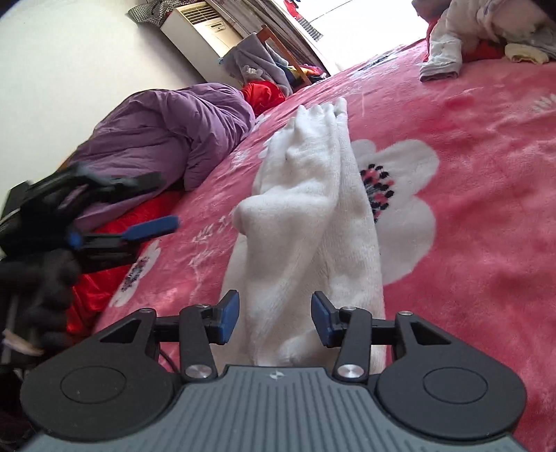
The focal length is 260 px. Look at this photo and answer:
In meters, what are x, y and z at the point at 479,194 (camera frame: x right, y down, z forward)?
(0.160, -0.032, 0.154)

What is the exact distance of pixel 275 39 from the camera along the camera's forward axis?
1.189m

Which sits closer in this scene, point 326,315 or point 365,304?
point 326,315

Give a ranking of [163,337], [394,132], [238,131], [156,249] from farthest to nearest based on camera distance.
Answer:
[238,131] → [156,249] → [394,132] → [163,337]

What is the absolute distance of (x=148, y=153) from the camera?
2.510 feet

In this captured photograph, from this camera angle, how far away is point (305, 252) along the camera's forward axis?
0.586 ft

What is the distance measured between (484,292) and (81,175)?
27.7cm

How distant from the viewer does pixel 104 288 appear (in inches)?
23.67

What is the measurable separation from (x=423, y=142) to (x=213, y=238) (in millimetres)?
340

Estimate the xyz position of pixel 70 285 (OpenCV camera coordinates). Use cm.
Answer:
(-17.5, 4.3, 16.7)

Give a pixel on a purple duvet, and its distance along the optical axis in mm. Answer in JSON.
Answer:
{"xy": [167, 139], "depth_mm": 803}

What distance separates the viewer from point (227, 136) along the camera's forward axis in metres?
0.814

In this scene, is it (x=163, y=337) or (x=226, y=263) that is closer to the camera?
(x=163, y=337)

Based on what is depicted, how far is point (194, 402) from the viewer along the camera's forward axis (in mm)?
45

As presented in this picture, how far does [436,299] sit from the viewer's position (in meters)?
0.136

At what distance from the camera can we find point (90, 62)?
3.742 feet

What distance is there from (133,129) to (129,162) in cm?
14.0

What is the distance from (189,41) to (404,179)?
2130 millimetres
